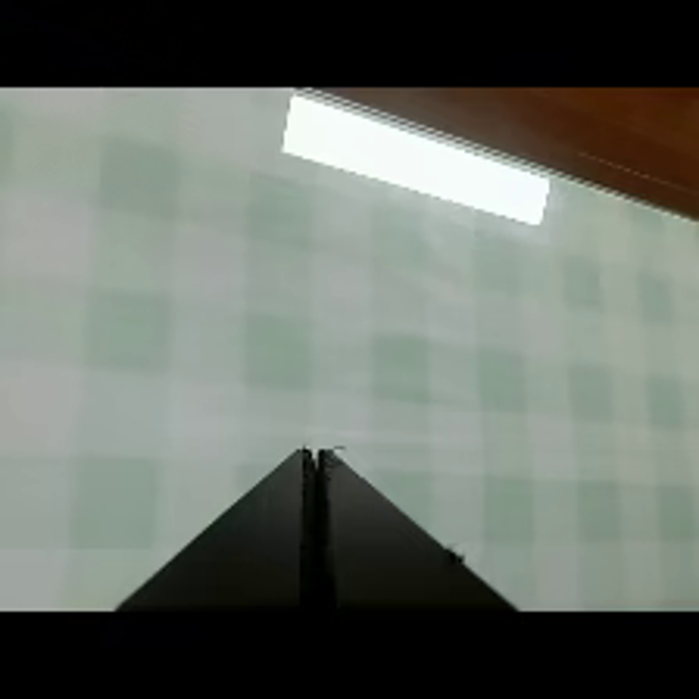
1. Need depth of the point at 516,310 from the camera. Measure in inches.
18.8 in
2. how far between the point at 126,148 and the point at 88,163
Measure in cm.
2.1 cm
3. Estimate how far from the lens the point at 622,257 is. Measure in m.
0.544 m
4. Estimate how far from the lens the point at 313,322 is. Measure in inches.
15.7 in
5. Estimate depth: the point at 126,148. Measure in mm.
367 mm
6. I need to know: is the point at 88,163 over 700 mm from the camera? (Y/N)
N
